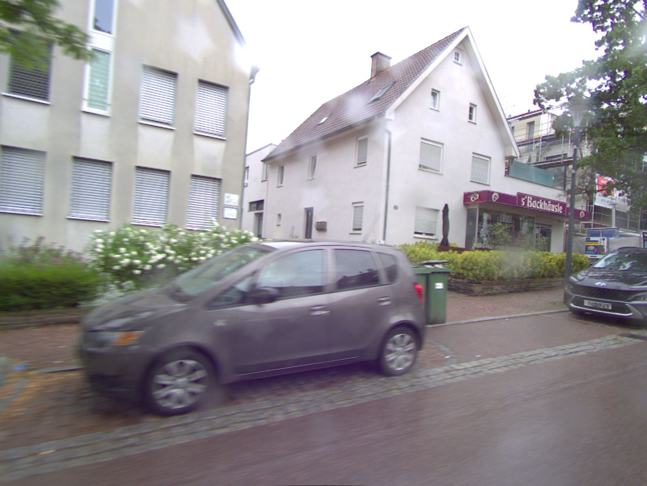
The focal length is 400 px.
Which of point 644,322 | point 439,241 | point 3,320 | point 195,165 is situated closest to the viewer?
point 3,320

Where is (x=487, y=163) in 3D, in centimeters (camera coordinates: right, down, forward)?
(762, -356, 1858)

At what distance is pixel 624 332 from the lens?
776 centimetres

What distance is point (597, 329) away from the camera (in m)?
8.13

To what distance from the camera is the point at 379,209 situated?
50.3ft

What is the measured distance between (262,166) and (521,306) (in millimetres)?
19210

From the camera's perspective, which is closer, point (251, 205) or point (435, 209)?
point (435, 209)

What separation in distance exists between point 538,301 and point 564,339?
185cm

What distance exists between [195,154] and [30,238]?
4708 mm

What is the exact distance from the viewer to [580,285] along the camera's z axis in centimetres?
853

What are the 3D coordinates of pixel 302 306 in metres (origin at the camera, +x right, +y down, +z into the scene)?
(-0.21, 0.62, 4.02)

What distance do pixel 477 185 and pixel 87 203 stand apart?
1538 cm

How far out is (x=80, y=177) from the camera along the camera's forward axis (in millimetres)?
10654

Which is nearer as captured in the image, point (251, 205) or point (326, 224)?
point (326, 224)

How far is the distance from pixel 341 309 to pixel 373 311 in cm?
53

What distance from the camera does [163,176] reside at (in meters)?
11.7

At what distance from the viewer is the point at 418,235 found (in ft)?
53.7

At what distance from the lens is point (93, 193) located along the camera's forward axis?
10.8 metres

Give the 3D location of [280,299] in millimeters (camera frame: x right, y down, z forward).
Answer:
(-429, 541, 3971)

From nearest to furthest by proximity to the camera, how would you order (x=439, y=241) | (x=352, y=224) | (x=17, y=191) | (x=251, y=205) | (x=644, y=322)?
(x=644, y=322), (x=17, y=191), (x=439, y=241), (x=352, y=224), (x=251, y=205)

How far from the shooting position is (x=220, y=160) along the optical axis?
12.3 metres

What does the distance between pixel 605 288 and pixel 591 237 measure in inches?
552
